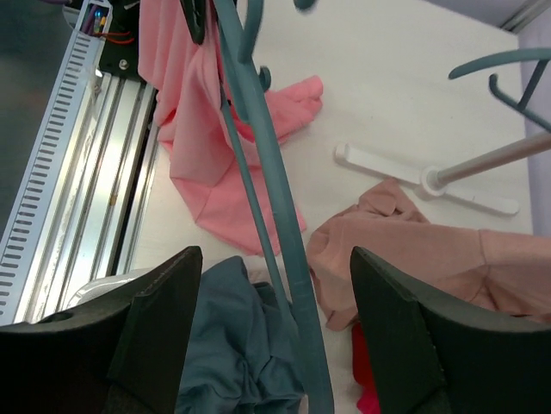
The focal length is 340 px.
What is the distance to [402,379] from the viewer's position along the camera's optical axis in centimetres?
8.6

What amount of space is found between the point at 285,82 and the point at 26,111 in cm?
38.7

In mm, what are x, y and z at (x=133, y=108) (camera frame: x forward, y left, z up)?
(499, 216, 152)

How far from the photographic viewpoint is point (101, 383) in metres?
0.065

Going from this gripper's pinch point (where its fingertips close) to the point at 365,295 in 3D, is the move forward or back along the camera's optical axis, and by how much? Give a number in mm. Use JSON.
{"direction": "back", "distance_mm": 30}

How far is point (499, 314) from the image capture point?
0.076 meters

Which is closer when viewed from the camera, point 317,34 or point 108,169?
point 108,169

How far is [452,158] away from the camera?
0.638 metres

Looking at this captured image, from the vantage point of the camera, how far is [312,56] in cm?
60.4

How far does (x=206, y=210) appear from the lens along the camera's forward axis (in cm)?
45.6

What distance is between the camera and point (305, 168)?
1.808 feet

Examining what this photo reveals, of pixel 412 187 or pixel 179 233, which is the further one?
pixel 412 187

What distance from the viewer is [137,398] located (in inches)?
3.12

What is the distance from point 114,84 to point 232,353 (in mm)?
416

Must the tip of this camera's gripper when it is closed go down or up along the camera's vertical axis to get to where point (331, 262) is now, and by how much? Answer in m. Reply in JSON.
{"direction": "down", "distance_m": 0.037}

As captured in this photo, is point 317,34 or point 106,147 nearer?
point 106,147

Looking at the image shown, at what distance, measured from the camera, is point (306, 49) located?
604 millimetres

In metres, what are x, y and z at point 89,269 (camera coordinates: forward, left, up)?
(0.436, 0.248, -0.077)

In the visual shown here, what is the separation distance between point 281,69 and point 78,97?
1.052 feet

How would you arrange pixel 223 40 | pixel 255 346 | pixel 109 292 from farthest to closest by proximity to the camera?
pixel 255 346
pixel 223 40
pixel 109 292

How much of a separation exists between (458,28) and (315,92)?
41.9cm

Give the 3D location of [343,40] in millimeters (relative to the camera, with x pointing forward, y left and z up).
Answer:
(631, -121, 321)

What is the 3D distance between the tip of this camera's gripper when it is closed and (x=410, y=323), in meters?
0.077

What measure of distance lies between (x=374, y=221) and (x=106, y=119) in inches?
15.81

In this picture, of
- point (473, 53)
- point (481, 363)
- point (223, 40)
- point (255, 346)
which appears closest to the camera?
point (481, 363)

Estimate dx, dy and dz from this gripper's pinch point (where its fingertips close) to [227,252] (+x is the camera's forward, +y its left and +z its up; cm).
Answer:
(33.9, 7.2, -4.1)

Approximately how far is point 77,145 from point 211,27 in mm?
366
